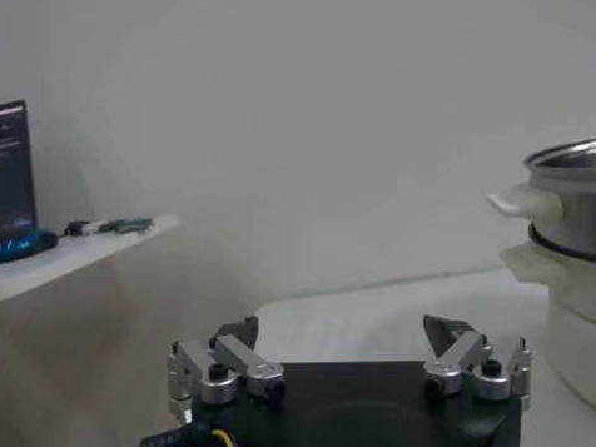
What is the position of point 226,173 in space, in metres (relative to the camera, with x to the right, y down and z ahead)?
(-0.137, -0.096, 0.802)

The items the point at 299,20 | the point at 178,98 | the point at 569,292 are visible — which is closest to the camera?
the point at 569,292

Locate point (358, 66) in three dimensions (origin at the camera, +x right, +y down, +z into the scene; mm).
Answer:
(107, -273, 716)

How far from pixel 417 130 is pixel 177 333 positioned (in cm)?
63.6

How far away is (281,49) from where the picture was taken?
0.74 meters

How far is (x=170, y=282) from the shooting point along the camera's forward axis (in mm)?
867

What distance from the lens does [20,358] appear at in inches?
38.56

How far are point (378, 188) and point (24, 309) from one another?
831 mm

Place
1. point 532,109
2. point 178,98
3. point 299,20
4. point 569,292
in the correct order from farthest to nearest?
point 178,98 > point 299,20 > point 532,109 > point 569,292

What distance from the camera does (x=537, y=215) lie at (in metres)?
0.33

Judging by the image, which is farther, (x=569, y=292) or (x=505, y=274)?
(x=505, y=274)

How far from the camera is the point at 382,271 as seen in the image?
773 millimetres

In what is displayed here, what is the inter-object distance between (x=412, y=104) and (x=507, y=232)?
28.3 centimetres

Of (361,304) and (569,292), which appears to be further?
(361,304)

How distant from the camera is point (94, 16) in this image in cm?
80.0

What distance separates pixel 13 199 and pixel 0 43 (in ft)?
1.12

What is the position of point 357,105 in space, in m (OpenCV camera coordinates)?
(0.107, -0.209, 0.728)

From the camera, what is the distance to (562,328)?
36.3 cm

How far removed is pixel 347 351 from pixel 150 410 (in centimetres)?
60.3

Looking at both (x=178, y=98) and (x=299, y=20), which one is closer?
(x=299, y=20)

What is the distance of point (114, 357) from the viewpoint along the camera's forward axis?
36.51 inches

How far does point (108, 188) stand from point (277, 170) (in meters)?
0.36

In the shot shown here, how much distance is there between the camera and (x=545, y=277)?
0.34m
